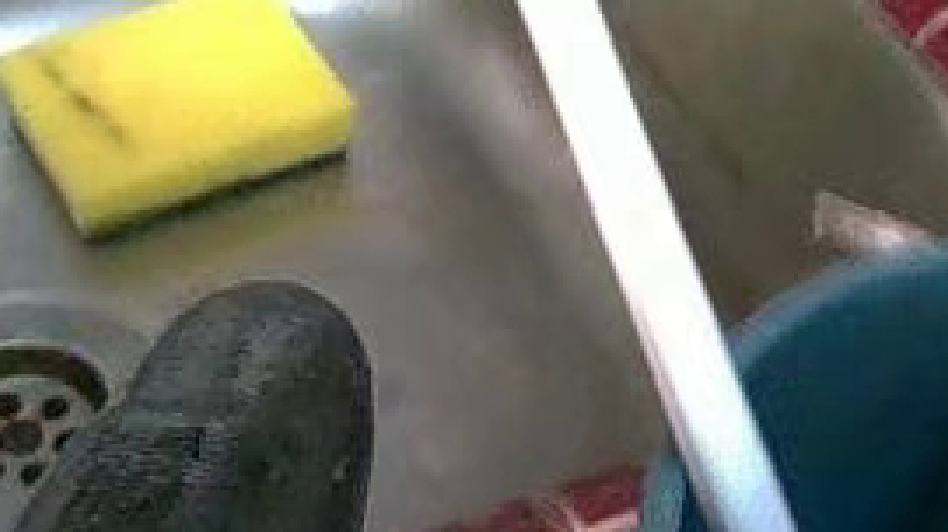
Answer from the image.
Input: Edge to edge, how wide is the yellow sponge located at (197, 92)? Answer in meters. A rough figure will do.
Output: 0.09
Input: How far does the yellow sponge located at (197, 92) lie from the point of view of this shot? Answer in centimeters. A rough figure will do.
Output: 45
